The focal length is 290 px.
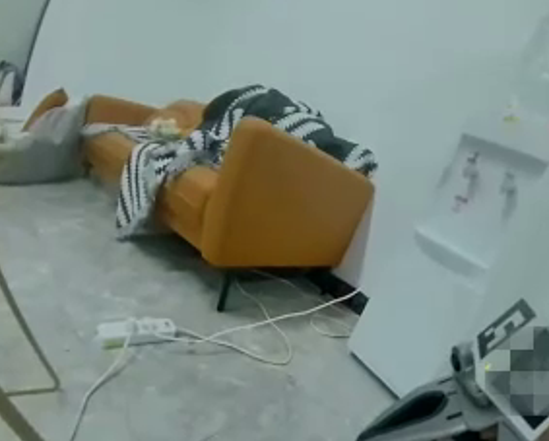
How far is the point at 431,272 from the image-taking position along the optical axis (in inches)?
27.71

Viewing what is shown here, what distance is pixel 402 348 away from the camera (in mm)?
709

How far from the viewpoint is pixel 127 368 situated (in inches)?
22.12

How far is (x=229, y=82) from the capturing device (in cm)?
202.4

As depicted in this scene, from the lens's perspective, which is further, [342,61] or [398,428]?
[342,61]

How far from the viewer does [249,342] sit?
77.7 centimetres

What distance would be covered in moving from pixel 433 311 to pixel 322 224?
538 mm

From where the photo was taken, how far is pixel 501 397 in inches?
5.15

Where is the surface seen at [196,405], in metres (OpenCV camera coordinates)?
(-0.174, 0.354, 0.512)

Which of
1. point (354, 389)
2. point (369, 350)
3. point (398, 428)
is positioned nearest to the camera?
point (398, 428)

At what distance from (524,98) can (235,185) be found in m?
0.824

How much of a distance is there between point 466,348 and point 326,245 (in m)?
0.986

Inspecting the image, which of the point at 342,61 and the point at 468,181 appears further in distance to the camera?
the point at 342,61

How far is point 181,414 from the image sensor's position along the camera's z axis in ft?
1.567

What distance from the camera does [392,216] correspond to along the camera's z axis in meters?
1.177

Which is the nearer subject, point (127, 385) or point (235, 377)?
point (127, 385)

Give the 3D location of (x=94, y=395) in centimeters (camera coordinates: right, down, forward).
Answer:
(-36.4, 29.7, 46.6)

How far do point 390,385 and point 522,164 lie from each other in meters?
0.708

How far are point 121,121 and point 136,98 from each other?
0.751 metres

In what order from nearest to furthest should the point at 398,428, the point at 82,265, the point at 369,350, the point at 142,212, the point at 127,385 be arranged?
the point at 398,428, the point at 127,385, the point at 369,350, the point at 82,265, the point at 142,212

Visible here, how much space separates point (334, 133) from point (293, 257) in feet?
2.268

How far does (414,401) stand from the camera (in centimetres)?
21.1

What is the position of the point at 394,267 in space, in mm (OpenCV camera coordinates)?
(348, 122, 805)
